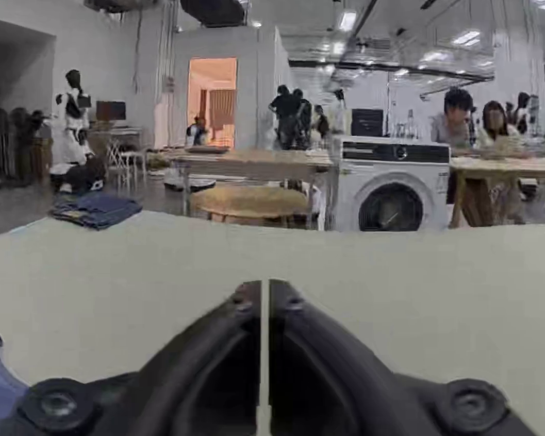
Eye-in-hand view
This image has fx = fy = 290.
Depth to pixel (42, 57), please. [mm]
Approx. 3313 mm

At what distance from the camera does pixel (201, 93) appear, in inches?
Approx. 239.3 in

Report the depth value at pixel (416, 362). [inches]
Approx. 15.4 in

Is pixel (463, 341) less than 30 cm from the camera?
No

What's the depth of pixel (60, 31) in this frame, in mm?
Approx. 3266 mm

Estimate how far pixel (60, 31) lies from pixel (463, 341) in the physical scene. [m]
Approx. 5.701 m

